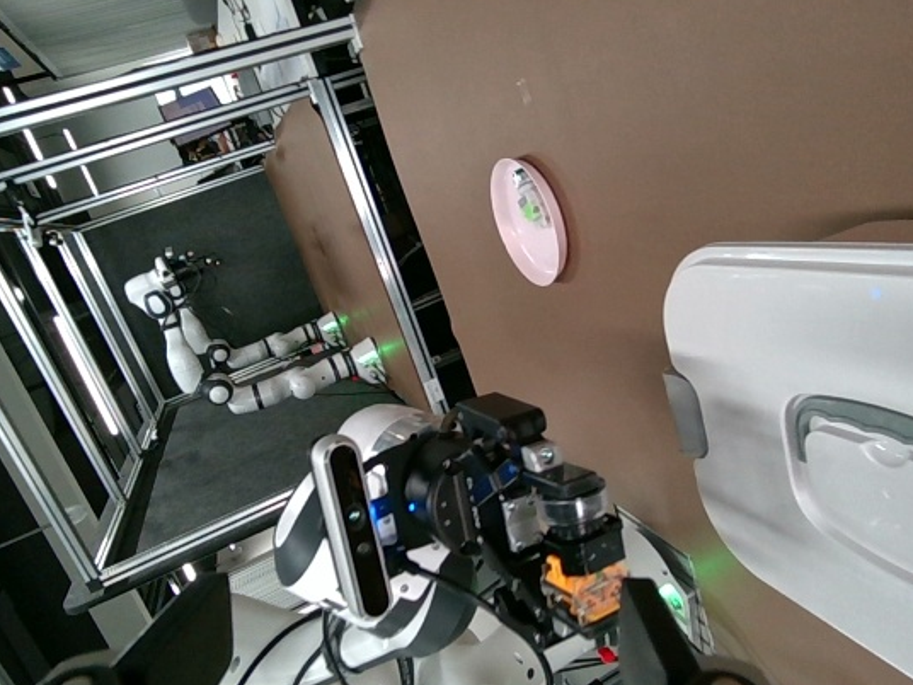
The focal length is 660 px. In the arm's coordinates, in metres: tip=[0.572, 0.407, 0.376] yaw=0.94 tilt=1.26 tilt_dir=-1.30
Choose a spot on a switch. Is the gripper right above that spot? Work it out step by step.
Switch: at (585, 590)
Going straight down, the gripper lands: right of the picture
Gap right in the picture ~ -0.010 m
Gap up in the picture ~ -0.171 m
Picture right, in the arm's axes = (cos(yaw), sin(yaw)) = (cos(0.94), sin(0.94)) = (0.590, 0.808)
Picture up, in the arm's axes = (-sin(yaw), cos(yaw)) = (-0.808, 0.590)
Move = gap right * picture right + gap up * picture up = -0.010 * (0.590, 0.808) + (-0.171) * (-0.808, 0.590) = (0.132, -0.109) m
New position = tip + move = (0.572, 0.407) + (0.132, -0.109) = (0.704, 0.298) m
Distance to move = sqrt(0.132**2 + (-0.109)**2) = 0.171 m
Lined up (within 0.02 m)? 0.171 >= 0.02, so no
